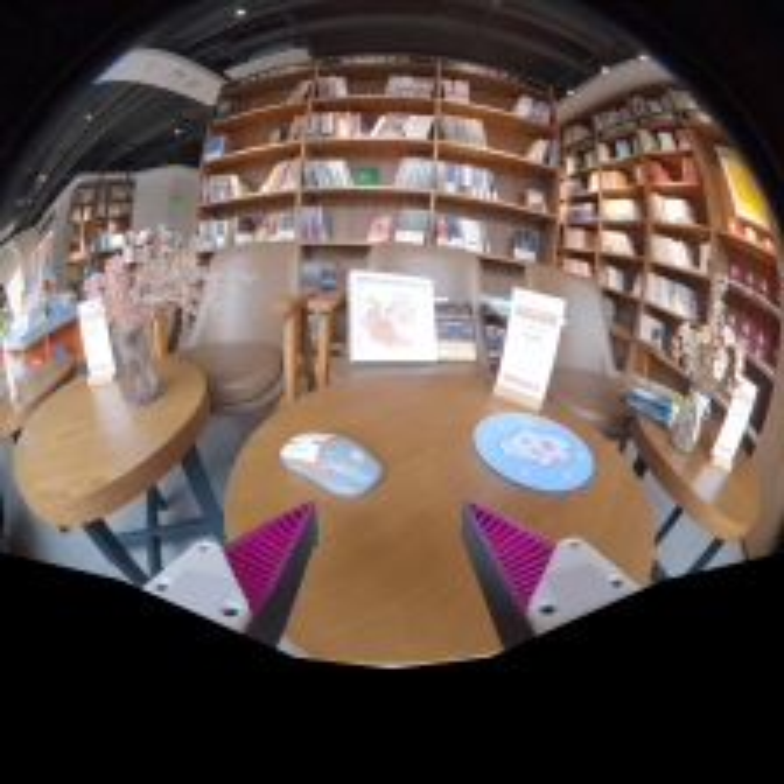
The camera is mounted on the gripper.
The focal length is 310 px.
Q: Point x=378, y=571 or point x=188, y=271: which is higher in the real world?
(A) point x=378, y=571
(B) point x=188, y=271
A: (B)
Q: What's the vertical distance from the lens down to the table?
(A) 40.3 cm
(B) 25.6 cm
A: (B)
